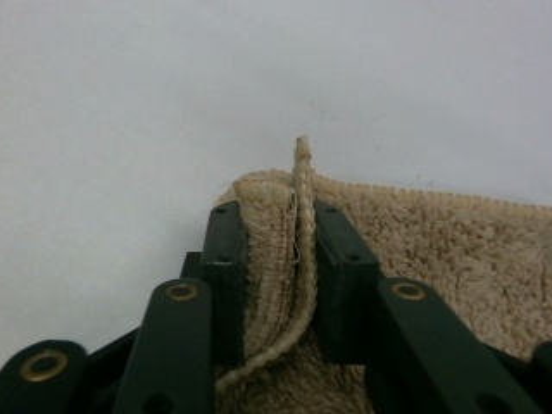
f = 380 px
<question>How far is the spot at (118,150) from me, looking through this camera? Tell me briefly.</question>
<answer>The estimated depth of the spot at (118,150) from the camera is 121 mm.</answer>
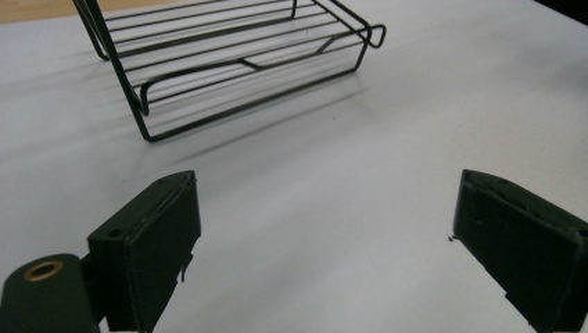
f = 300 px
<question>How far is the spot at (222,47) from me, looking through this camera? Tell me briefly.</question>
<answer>The estimated depth of the spot at (222,47) from the camera is 286 mm.</answer>
